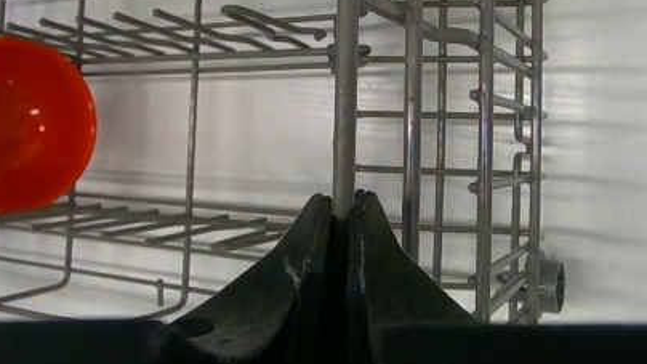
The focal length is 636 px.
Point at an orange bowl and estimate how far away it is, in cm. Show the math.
Pixel: (2, 124)
Endpoints: (2, 38), (2, 212)
Size in the image = 212 - 38 = 174 px
Real size ≈ 10.2 cm
Depth = focal length * real size / size in the image = 636 * 10.2 / 174 = 37.3 cm
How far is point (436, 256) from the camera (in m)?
0.36
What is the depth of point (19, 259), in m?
0.51
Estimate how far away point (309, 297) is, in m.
0.09
